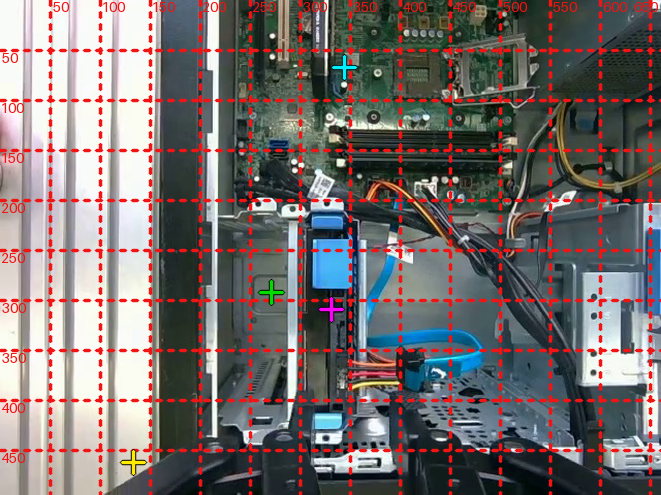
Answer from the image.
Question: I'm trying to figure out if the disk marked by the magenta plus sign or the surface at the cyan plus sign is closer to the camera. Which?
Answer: The disk marked by the magenta plus sign.

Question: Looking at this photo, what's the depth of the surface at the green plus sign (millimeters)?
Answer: About 371 mm.

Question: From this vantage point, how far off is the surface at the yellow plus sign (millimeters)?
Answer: About 371 mm.

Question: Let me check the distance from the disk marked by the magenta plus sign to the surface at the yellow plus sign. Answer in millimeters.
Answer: About 285 mm.

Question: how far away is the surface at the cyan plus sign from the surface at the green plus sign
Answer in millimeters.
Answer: About 210 mm.

